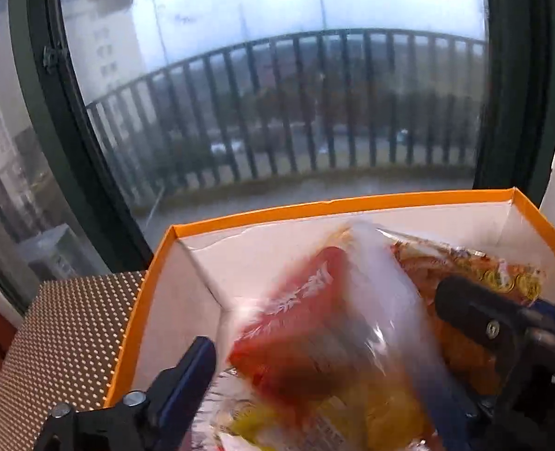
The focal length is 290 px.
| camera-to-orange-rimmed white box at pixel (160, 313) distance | 0.179 metres |
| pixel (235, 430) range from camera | 0.124 metres |
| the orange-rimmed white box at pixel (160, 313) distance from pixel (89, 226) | 0.454 metres |
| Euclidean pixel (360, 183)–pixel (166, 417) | 0.492 metres |
